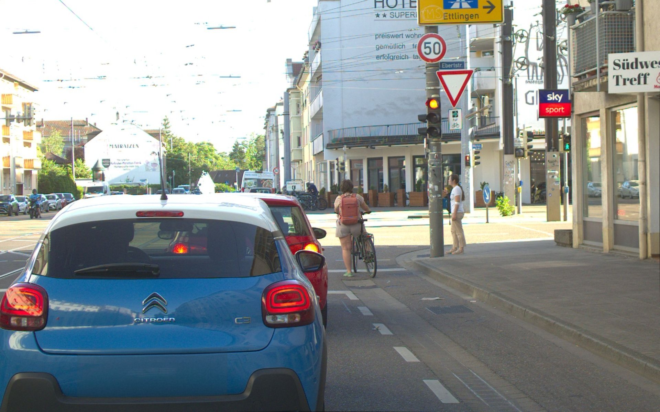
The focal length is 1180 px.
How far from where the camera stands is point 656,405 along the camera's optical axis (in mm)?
8144

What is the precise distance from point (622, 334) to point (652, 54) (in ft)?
25.8

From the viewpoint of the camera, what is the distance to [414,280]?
762 inches

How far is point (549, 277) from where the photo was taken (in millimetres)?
16980

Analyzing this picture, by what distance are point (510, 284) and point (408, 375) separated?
23.0 ft

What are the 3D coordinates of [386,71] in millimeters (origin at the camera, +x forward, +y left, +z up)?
(73993, -3657, 8144)

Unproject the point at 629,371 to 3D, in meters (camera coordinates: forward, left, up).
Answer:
(9.57, -2.45, -1.37)

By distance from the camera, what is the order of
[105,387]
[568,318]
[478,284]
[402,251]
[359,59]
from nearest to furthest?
[105,387]
[568,318]
[478,284]
[402,251]
[359,59]

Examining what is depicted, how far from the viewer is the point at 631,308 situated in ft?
42.3

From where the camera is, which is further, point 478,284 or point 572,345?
point 478,284

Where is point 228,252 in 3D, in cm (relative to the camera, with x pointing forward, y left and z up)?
(578, 49, -25)

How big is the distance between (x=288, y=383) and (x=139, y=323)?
76 cm

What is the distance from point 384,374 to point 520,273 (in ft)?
27.9

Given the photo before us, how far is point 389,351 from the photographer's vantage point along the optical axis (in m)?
11.1

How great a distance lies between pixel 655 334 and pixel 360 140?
208ft

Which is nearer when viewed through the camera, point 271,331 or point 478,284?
point 271,331

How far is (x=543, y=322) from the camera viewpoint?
41.4ft

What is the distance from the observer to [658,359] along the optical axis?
947cm

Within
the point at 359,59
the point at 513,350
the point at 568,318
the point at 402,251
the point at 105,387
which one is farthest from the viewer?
the point at 359,59

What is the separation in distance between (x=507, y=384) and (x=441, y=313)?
5.06 meters

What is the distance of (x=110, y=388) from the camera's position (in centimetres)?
552

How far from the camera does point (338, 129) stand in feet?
243

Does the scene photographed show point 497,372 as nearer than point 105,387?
No
